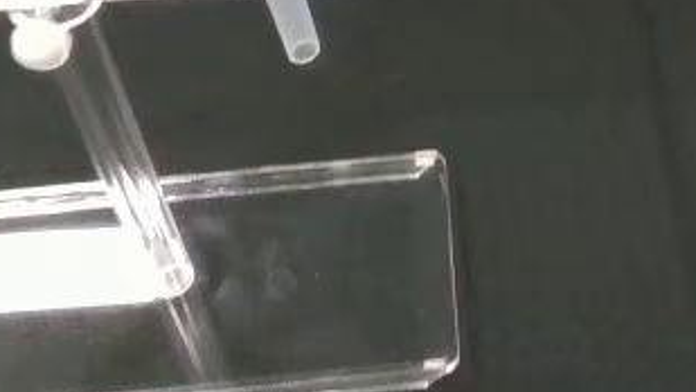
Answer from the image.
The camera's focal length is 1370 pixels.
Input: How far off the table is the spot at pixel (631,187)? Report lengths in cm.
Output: 0.0 centimetres
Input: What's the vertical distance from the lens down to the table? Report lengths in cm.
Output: 40.4 centimetres
